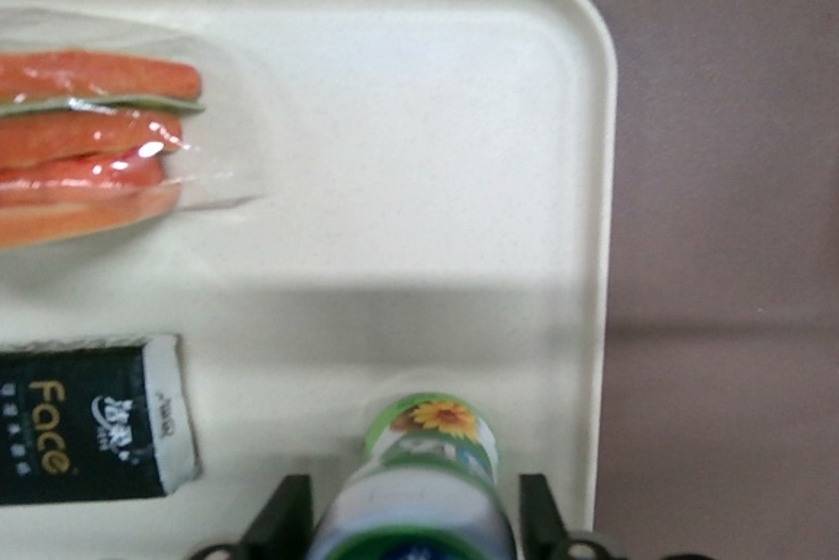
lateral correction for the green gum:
Right 2 millimetres.
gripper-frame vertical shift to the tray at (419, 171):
Up 93 millimetres.
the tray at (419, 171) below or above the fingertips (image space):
Above.
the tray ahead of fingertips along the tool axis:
50 millimetres.
